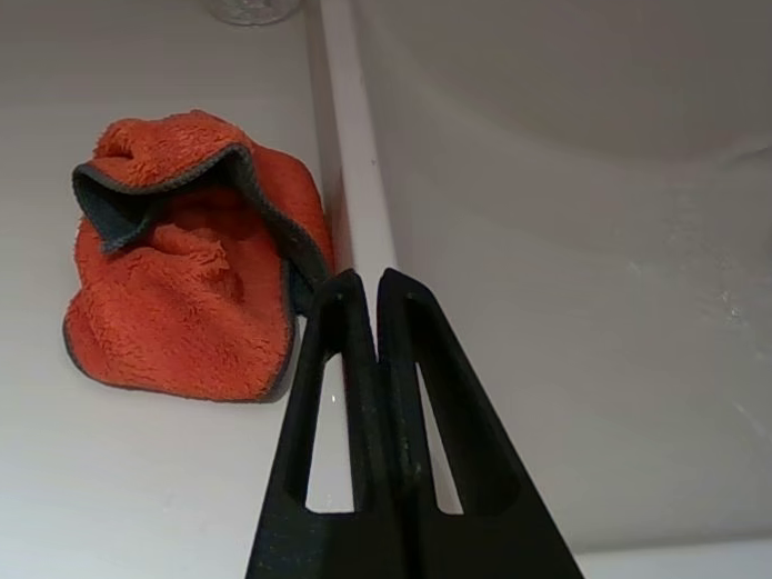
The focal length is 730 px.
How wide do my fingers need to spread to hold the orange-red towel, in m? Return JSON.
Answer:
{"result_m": 0.105}
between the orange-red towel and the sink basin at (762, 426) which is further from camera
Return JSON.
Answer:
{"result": "sink basin"}
